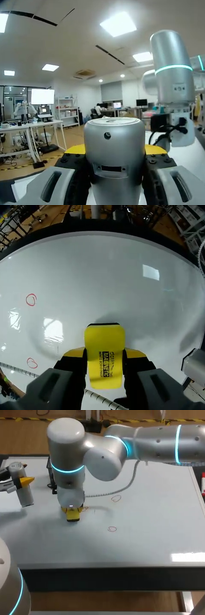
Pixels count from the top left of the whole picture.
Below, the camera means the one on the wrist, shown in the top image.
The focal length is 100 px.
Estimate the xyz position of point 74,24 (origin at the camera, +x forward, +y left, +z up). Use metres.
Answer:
(1.530, 0.664, 1.616)

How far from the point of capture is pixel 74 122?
17.009 ft

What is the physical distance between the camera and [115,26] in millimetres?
1580

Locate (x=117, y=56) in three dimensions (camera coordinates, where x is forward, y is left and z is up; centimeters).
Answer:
(306.5, -46.4, 156.6)

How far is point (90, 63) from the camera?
3529mm

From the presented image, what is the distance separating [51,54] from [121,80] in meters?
4.020

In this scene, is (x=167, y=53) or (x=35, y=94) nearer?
(x=167, y=53)

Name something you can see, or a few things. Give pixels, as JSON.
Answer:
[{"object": "probe", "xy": [116, 160]}]

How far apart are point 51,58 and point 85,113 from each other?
3706 millimetres

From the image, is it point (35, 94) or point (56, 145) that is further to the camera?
point (56, 145)

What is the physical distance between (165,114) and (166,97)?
1.67 inches

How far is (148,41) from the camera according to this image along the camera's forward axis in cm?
212.8

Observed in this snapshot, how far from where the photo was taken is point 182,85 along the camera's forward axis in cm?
14.7

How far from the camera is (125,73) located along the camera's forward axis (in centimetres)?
460.8

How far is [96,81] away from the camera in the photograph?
18.803ft

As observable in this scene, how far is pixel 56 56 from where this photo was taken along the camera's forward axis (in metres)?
2.725

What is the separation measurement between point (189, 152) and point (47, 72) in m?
4.823

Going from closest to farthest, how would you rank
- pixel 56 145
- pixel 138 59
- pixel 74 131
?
pixel 56 145 < pixel 138 59 < pixel 74 131
